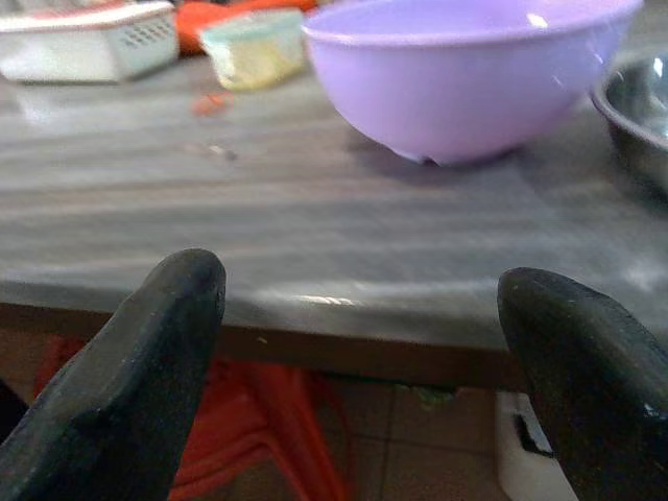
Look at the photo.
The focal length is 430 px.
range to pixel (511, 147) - 182mm.
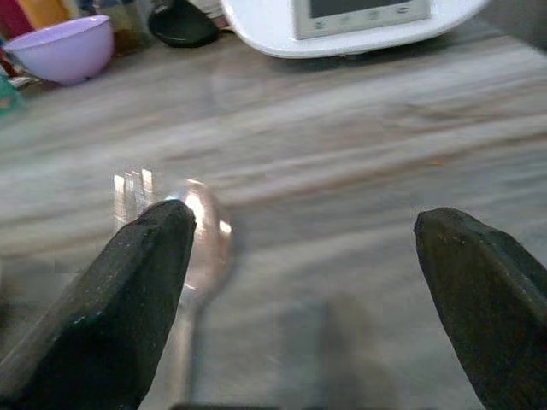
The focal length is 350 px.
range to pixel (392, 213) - 163mm.
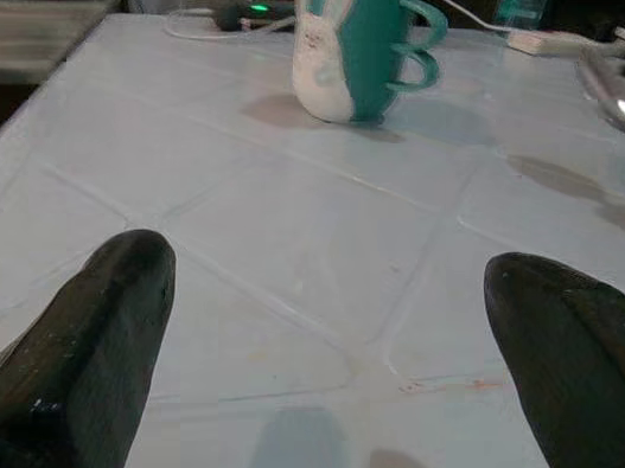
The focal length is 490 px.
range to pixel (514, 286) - 93mm.
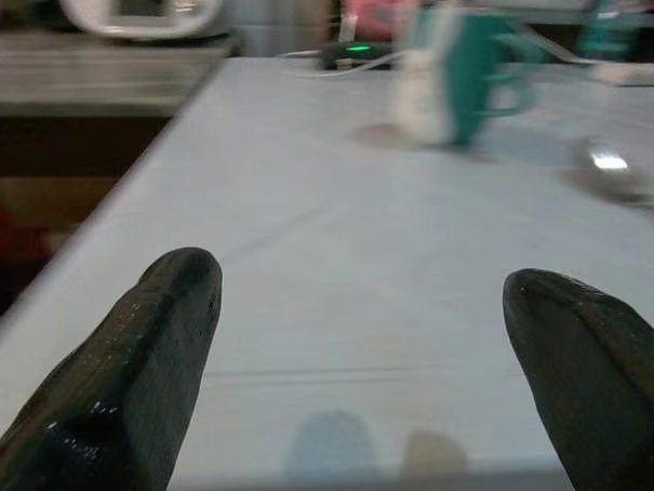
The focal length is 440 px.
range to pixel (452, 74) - 308mm.
